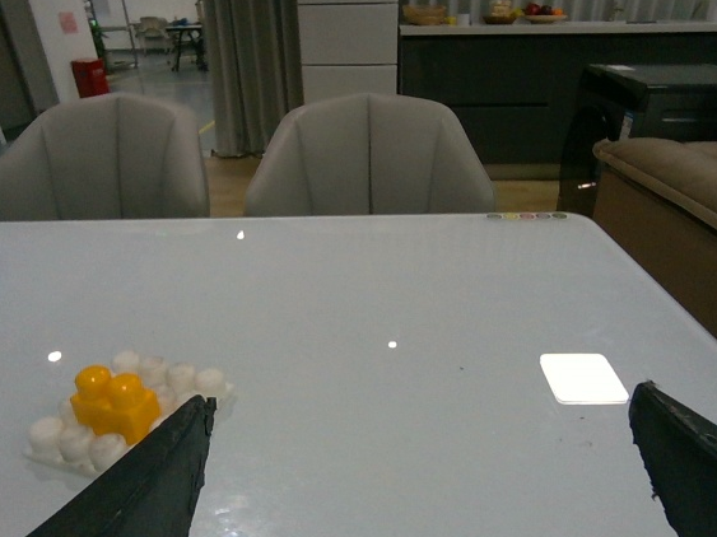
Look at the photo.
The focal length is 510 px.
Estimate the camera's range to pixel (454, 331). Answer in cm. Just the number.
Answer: 58.5
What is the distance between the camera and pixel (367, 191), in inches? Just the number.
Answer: 39.4
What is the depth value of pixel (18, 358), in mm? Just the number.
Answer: 540
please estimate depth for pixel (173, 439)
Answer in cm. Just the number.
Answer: 8.3
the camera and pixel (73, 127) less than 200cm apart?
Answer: Yes.
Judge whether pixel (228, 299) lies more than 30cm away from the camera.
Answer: Yes.
